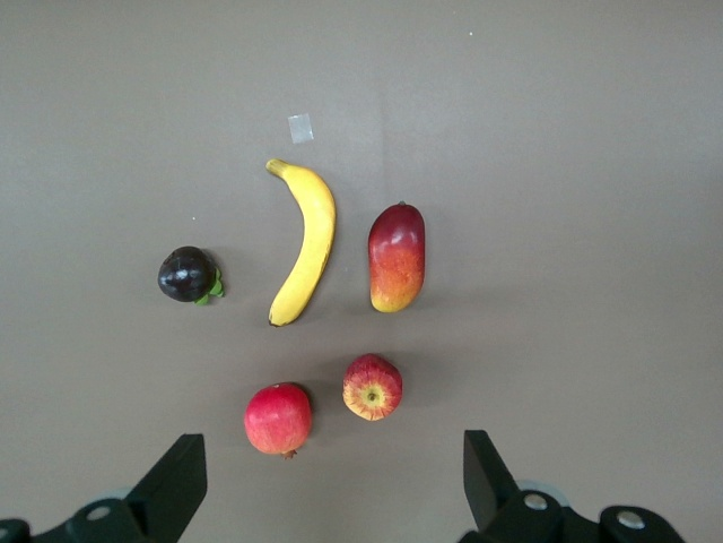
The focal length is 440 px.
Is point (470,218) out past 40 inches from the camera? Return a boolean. false
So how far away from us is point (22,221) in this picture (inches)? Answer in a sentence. The camera is 20.2 inches from point (22,221).
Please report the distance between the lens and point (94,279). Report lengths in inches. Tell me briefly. Somewhere near 20.6 inches.
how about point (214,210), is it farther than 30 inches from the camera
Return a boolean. false
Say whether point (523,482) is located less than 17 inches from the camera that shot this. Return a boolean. false
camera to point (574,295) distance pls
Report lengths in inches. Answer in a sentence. It's 20.4 inches away.
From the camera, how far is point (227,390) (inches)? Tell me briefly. Close to 21.5 inches.
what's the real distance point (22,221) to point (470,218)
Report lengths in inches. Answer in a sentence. I'd say 20.8 inches.
